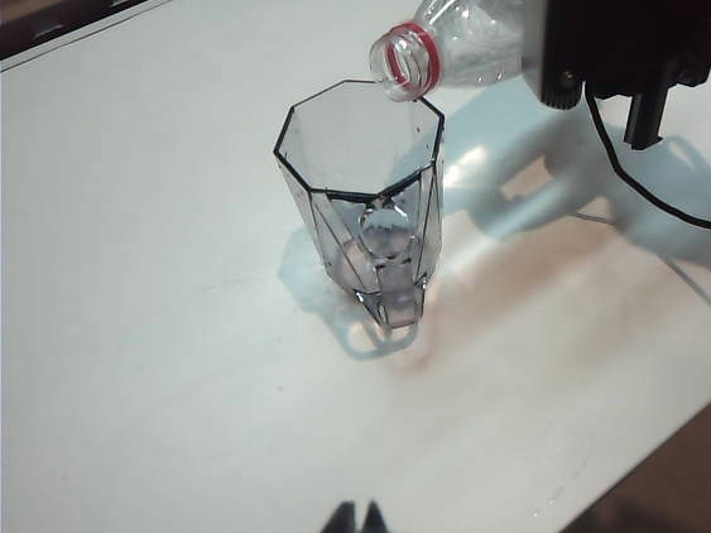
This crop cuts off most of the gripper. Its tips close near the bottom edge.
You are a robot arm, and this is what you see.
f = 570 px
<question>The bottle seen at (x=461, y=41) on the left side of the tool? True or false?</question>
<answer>false</answer>
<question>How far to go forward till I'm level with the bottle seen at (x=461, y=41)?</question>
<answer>Approximately 228 millimetres.</answer>
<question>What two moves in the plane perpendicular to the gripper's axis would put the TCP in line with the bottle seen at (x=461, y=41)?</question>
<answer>Right 29 millimetres, up 53 millimetres.</answer>
